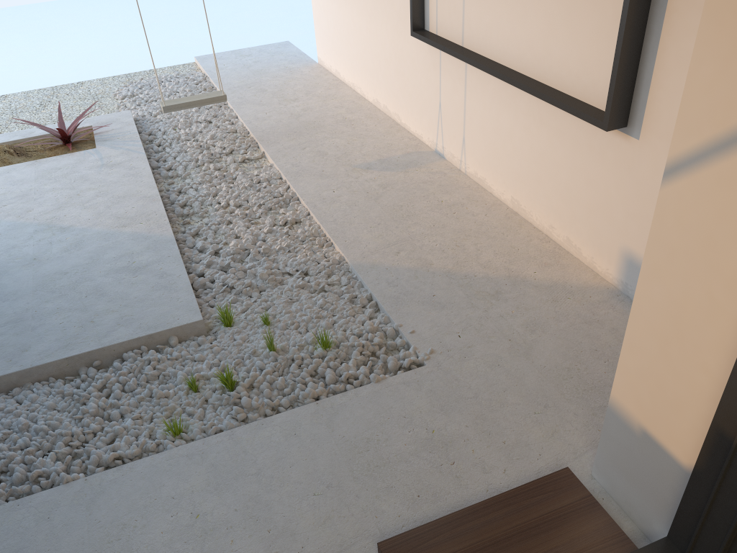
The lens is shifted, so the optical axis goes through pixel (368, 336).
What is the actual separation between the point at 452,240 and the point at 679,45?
1.48 m

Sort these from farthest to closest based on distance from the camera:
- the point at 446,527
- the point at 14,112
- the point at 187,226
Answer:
1. the point at 14,112
2. the point at 187,226
3. the point at 446,527

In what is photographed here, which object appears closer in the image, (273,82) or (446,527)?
(446,527)

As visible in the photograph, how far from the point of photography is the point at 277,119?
5253mm

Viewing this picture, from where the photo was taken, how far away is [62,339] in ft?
9.72

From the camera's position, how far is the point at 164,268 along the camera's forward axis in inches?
134

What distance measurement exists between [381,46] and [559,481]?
3907 millimetres

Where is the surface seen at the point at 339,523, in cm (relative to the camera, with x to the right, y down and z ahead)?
(-10, 63, 215)

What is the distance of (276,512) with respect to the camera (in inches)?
86.7

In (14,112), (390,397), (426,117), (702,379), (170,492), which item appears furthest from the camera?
(14,112)

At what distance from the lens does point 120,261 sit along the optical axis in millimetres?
3494

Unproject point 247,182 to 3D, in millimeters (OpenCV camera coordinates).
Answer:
(-824, -1052, 4342)

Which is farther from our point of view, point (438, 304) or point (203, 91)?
point (203, 91)

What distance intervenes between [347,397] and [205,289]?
3.99 ft

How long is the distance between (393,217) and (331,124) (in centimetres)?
168

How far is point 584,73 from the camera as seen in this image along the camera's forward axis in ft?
9.36

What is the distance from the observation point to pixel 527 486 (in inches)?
82.6

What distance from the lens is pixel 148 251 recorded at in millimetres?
3554

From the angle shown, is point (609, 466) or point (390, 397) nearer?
point (609, 466)

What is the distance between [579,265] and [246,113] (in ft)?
11.1

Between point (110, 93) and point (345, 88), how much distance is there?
2.39 meters

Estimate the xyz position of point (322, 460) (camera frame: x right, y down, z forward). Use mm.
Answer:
(-171, 462, 2371)

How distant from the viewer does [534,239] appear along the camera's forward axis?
3507 mm
